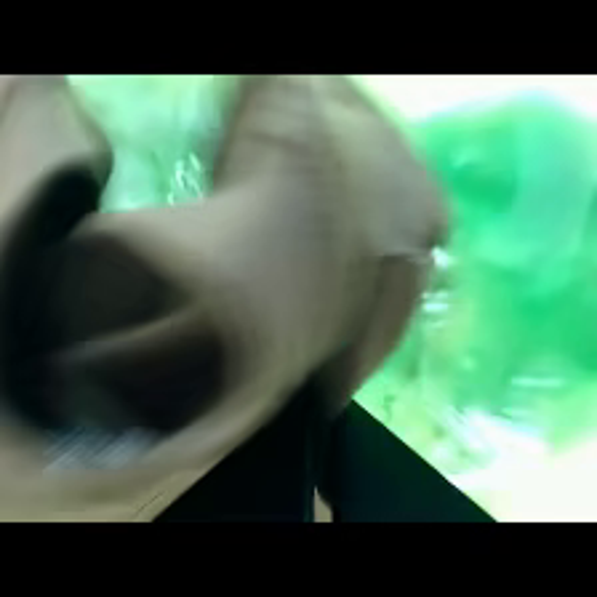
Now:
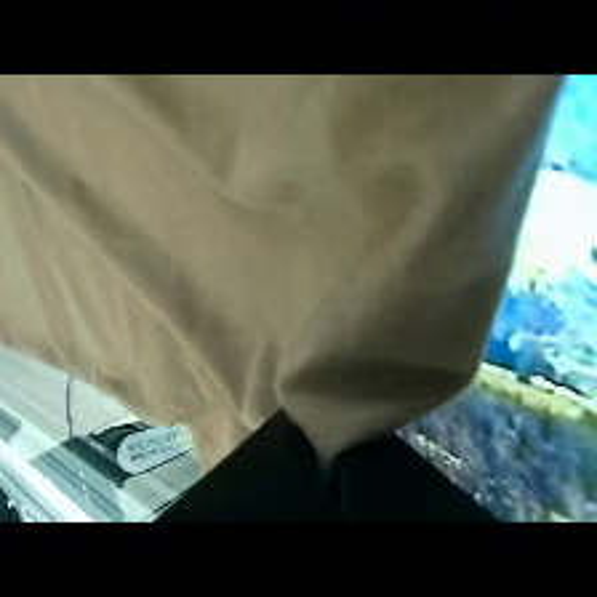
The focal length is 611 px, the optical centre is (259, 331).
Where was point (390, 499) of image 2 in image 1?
on the gripper
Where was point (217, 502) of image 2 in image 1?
on the gripper
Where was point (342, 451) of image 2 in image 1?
on the gripper
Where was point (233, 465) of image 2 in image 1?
on the gripper
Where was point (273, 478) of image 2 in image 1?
on the gripper
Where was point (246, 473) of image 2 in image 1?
on the gripper
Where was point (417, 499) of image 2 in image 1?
on the gripper
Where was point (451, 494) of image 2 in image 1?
on the gripper
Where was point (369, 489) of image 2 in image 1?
on the gripper
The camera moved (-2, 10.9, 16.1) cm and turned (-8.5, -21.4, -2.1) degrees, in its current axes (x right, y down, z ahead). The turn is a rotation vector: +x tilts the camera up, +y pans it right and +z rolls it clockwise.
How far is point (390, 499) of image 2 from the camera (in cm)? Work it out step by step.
In image 1: it moves with the camera, so can't triangulate
Estimated depth ≈ 10.5 cm
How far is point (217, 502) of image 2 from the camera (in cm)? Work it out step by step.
In image 1: it moves with the camera, so can't triangulate
Estimated depth ≈ 9.9 cm
